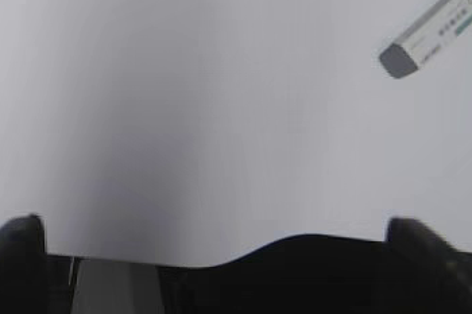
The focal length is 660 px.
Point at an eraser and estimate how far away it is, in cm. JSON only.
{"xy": [465, 3], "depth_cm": 31.6}
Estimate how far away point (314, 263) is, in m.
0.34
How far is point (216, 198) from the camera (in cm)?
32.4
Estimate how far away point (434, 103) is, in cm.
33.4
